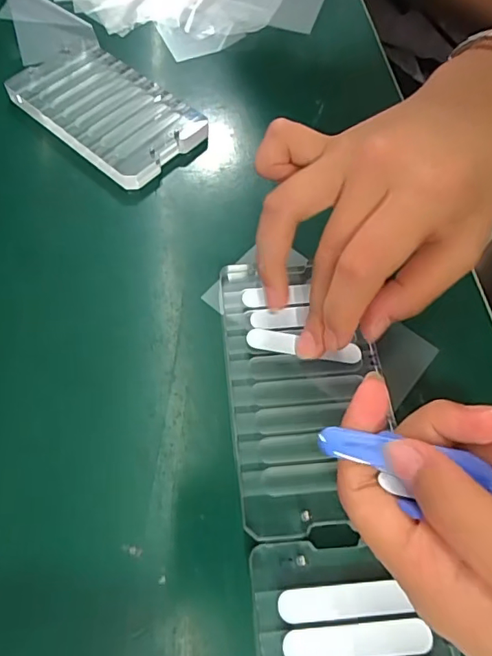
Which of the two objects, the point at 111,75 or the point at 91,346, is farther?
the point at 111,75

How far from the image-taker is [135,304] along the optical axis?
0.246m

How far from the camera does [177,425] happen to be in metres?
0.223

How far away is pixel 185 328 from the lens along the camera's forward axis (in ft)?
0.794

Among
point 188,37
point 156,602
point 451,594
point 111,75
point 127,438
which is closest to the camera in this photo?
point 451,594

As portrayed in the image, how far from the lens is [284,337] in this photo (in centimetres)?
23.0

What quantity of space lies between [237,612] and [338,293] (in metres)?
0.124

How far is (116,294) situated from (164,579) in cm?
12.9

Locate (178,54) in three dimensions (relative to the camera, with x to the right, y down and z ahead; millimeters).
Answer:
(-49, -195, 331)

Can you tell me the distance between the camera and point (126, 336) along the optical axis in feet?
0.785

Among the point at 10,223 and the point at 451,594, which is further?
the point at 10,223

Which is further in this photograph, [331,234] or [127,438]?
[127,438]

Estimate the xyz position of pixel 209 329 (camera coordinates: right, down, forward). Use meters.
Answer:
(-0.019, 0.000, 0.244)

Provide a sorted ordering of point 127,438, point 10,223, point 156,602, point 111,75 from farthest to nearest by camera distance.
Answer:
1. point 111,75
2. point 10,223
3. point 127,438
4. point 156,602

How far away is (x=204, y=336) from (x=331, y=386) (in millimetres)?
65

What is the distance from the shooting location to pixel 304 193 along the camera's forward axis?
198mm

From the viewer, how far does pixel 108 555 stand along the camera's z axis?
199mm

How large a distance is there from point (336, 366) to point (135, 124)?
0.189 meters

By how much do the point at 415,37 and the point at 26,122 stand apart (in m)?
0.415

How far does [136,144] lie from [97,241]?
69mm

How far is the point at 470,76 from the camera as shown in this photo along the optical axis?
0.754 ft

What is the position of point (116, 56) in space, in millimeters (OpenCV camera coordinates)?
(-89, -186, 315)

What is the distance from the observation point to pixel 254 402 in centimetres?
21.8
